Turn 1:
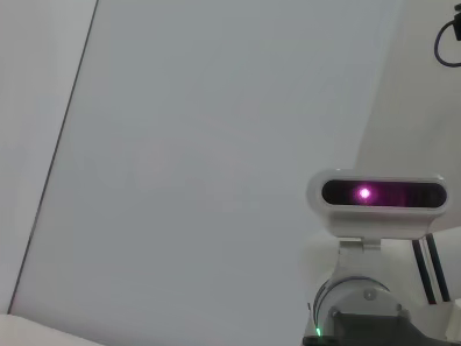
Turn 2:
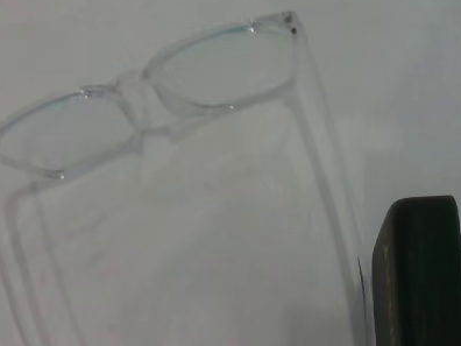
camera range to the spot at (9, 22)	34.0 centimeters
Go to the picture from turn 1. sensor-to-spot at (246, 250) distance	94.4 centimeters
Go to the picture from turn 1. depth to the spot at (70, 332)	97.5 centimeters
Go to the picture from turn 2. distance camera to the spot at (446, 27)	28.3 centimeters
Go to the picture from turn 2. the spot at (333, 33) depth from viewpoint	29.5 centimeters
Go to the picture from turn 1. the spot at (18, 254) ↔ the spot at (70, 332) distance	12.8 centimeters
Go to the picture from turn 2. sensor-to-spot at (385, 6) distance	29.2 centimeters
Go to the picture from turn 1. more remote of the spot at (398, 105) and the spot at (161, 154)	The spot at (398, 105)
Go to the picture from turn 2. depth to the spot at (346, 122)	28.2 centimeters
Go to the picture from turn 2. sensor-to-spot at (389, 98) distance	28.1 centimeters
